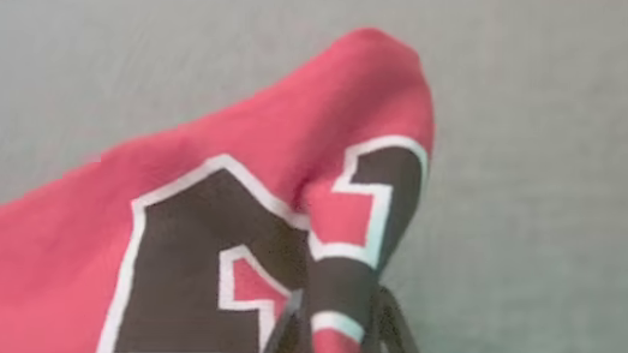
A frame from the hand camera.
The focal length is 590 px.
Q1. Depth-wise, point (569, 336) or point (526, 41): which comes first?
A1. Point (569, 336)

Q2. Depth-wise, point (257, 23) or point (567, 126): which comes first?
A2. Point (567, 126)

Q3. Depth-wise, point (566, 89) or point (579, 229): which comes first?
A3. Point (579, 229)

